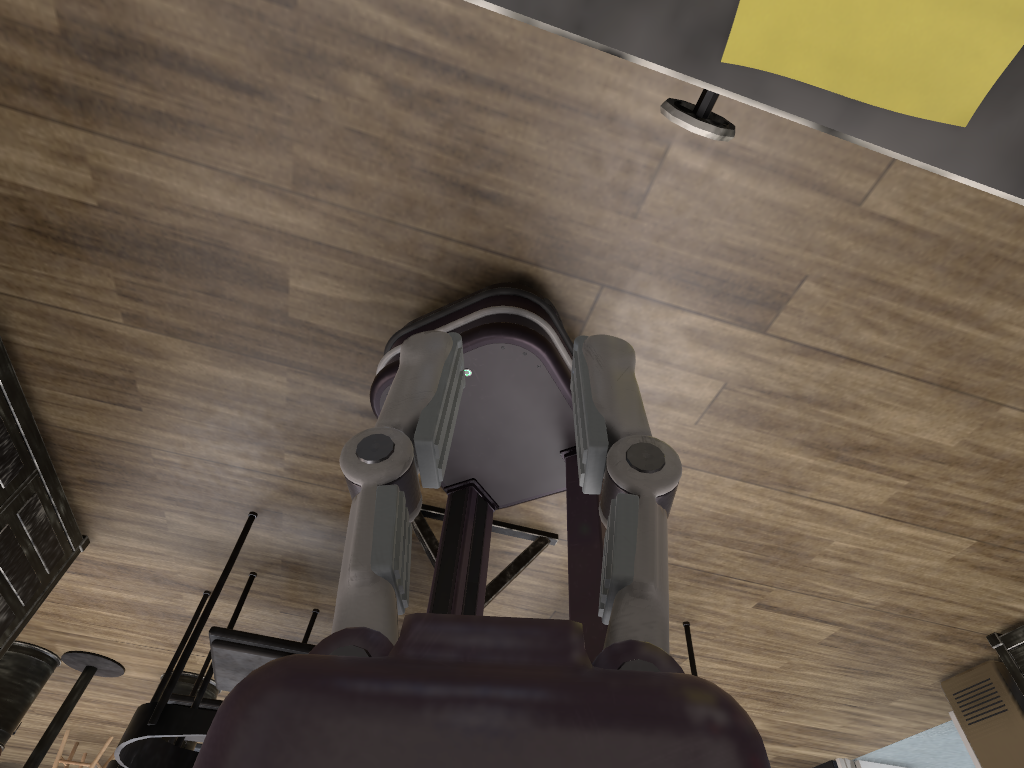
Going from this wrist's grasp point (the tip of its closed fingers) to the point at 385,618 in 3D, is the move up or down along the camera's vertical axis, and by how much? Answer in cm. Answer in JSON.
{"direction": "down", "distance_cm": 3.2}

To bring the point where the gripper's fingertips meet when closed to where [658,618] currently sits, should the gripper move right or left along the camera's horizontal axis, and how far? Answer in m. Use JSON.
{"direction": "right", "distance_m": 0.020}

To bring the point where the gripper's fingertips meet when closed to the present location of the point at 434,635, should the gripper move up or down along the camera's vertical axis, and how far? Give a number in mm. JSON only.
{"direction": "down", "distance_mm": 28}

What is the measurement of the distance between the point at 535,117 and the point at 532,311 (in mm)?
403

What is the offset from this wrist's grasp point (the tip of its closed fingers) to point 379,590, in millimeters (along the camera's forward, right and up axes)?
(-41, -20, -29)

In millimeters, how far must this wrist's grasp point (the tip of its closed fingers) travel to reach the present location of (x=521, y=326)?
1048

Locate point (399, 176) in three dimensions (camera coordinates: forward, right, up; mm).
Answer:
(1206, -250, 462)

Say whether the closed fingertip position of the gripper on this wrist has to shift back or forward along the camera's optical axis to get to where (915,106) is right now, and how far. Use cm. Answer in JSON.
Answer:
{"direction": "forward", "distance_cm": 14.3}

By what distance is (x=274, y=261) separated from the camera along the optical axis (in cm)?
136.4

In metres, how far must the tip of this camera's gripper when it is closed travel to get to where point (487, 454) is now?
1.280

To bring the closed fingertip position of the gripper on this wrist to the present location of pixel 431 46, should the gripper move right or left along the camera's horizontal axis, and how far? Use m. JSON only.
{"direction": "left", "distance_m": 0.155}

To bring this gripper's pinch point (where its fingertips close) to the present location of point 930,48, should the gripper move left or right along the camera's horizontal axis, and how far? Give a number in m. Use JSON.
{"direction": "right", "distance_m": 0.191}

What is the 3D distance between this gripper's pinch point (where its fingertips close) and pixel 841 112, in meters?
0.257

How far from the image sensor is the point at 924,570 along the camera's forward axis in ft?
6.822

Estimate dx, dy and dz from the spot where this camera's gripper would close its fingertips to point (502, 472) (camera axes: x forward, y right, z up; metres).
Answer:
(1.308, -0.026, -0.232)

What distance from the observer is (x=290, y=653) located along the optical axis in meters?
1.810

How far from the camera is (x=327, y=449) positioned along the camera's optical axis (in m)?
1.819

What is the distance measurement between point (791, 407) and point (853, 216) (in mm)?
582

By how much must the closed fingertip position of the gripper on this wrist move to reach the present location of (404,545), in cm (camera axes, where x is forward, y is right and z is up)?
(-3.1, -1.9, -2.5)

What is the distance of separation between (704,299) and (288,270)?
1.056m
